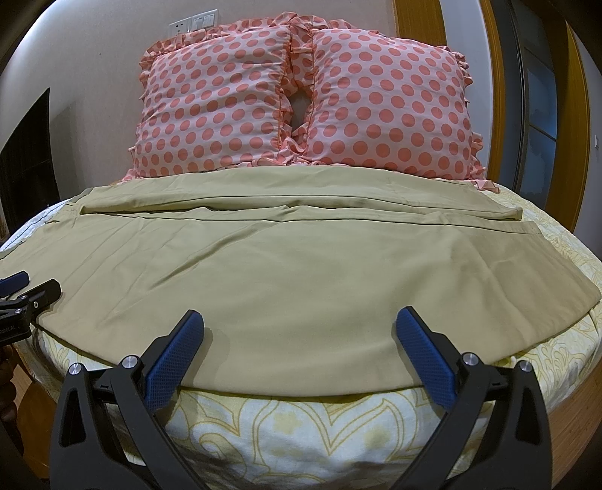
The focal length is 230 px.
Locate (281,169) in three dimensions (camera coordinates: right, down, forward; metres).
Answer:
(-0.026, -0.107, 0.310)

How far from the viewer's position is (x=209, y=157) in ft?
1.46

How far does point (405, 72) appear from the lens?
340mm

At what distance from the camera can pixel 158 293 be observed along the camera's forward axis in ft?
0.41

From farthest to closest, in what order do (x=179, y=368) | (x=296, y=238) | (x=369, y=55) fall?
(x=369, y=55) → (x=296, y=238) → (x=179, y=368)

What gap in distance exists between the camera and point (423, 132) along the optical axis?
1.185 ft

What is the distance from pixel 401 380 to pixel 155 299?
140 millimetres

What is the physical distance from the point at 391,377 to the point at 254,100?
0.52 metres

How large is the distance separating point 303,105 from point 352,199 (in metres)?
0.40

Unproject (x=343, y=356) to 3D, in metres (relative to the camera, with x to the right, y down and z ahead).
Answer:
(0.019, 0.048, 0.093)

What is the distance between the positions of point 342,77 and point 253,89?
0.628 ft

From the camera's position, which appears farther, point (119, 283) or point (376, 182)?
point (376, 182)

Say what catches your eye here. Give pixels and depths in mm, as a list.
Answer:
- yellow-patterned white sheet (301, 426): 68 mm

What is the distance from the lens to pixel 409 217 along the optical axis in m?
0.22

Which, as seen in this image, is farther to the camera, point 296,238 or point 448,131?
point 448,131

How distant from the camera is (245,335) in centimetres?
10.3

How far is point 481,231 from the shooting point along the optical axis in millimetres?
190

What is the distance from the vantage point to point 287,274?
0.14 m
